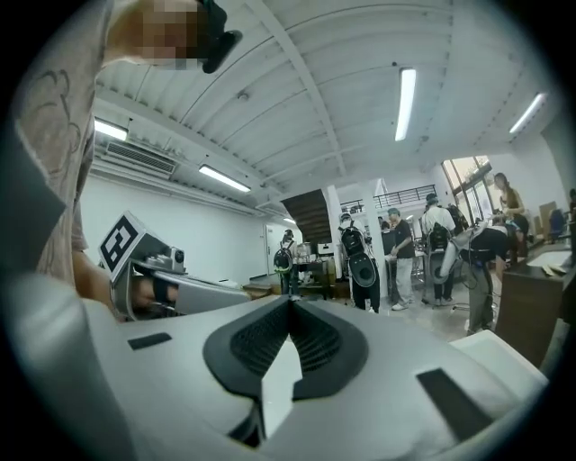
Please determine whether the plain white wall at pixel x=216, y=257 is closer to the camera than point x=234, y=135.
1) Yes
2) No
2)
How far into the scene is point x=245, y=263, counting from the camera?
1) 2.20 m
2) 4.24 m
2)
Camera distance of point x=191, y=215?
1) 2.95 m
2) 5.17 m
1)
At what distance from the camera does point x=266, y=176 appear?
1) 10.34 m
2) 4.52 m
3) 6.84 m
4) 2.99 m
4)
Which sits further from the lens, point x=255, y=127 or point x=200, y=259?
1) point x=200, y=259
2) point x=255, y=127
1)
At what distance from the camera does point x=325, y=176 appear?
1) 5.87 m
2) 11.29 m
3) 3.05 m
3)
